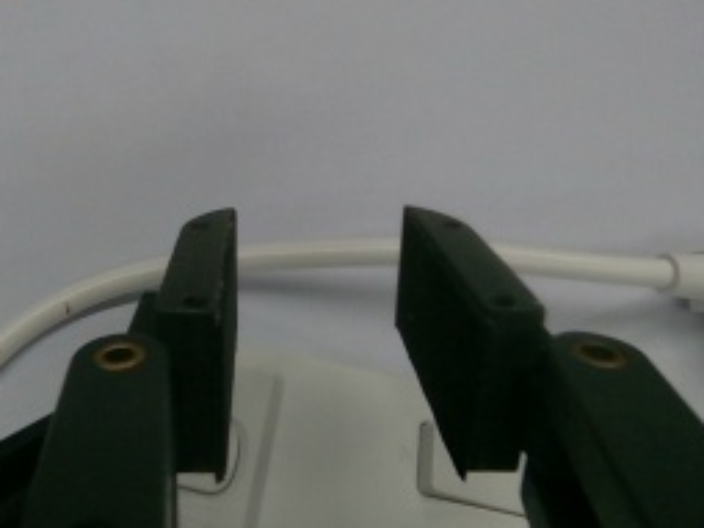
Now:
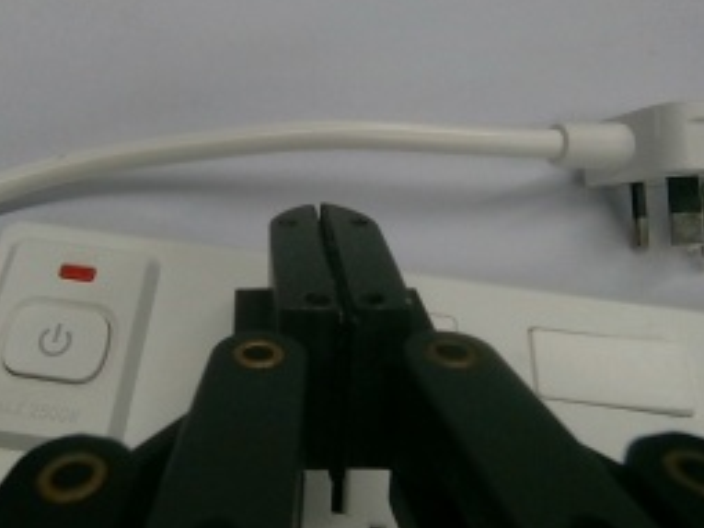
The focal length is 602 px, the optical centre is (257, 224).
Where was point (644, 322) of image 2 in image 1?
out of view
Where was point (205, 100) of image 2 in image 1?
[312, 202]
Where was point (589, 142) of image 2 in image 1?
[700, 275]
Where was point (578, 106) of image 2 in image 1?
[679, 225]
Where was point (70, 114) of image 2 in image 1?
[186, 209]
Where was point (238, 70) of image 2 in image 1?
[343, 173]
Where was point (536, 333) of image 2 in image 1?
hidden
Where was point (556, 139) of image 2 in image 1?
[665, 270]
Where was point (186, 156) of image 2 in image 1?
[300, 263]
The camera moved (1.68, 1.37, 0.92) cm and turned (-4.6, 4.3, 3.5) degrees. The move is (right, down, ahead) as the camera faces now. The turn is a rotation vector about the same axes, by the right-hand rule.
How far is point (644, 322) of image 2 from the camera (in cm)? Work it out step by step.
In image 1: out of view, so can't triangulate
Depth by eye ~ 11.8 cm
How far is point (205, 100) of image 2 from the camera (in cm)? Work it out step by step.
In image 1: (312, 202)
Lens distortion: small
Corrected for the turn = (312, 202) rotated by (4.6, -4.3, -3.5) degrees = (264, 152)
Shift in x = 264 - 205 = 59 px
Pixels from centre = 264 - 257 = 7 px
Depth = (focal length * move right - pixels from centre * move ahead) / shift = (602 * 1.68 - 7 * 0.92) / 59 = (1011.36 - 6.44) / 59 = 1004.92 / 59 = 17.0 cm
